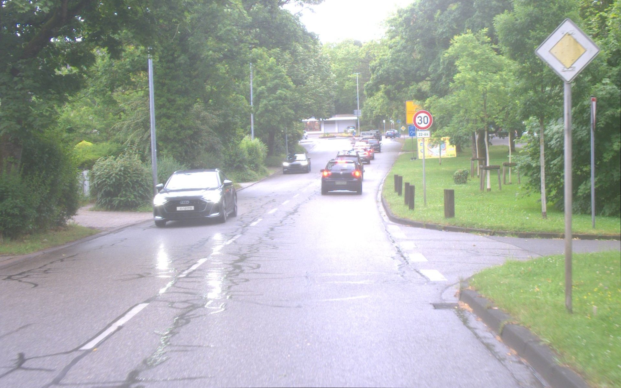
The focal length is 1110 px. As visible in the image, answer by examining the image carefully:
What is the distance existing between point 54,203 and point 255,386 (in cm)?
1816

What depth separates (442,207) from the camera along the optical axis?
3254cm

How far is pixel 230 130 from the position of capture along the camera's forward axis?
190 feet

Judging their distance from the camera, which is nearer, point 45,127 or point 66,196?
point 45,127

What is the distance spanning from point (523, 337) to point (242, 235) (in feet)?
46.8

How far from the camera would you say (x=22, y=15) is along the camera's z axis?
2375 centimetres

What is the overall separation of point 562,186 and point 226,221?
11093 mm

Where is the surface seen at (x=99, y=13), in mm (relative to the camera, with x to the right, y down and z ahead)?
(-4590, -3850, 24350)

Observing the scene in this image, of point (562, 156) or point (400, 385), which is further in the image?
point (562, 156)

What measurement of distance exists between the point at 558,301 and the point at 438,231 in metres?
14.4

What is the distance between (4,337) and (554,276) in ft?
20.9

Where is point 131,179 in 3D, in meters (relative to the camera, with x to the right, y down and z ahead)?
(-5.91, -0.33, 36.96)

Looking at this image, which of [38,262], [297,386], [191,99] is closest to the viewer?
[297,386]

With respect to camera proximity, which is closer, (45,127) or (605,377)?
(605,377)

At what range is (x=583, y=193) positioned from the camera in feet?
105

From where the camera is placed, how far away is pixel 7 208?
893 inches

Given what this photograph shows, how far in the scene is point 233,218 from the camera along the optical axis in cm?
2968

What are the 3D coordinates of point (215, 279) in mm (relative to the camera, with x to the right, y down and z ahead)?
(-1231, 1178, 14727)

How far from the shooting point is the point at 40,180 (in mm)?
23166

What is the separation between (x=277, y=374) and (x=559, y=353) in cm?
212

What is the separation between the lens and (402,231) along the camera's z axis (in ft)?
80.8

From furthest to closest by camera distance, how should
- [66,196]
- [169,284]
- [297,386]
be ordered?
[66,196]
[169,284]
[297,386]

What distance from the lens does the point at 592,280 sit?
1243 centimetres
